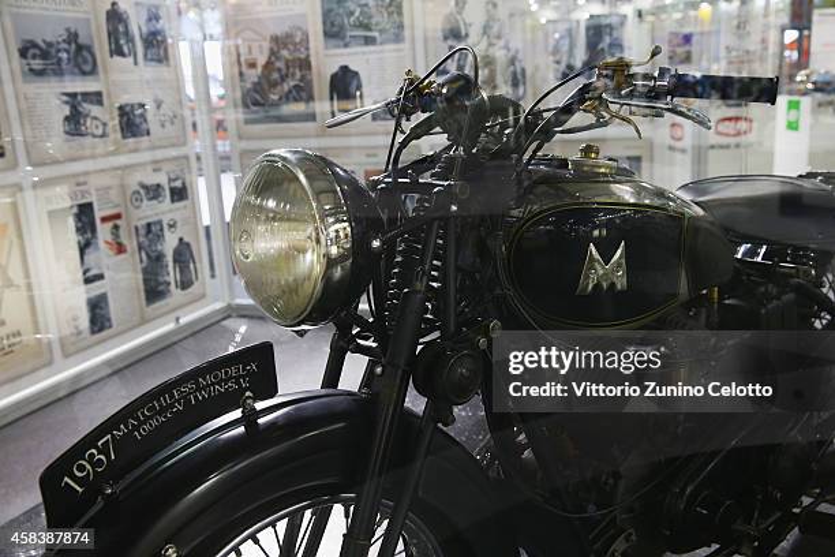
Prompt: In this image, is the chrome headlamp narrower than 0.4 m? (yes/no)
Response: yes

Prompt: What's the 3D distance the handlebar grip seen at (725, 88) to the brake lever seen at (663, 108)?
Response: About 0.08 m apart.

Prompt: Between the chrome headlamp seen at (303, 236) and the motorcycle fuel tank seen at (605, 247), what's the distance?
Response: roughly 0.37 m

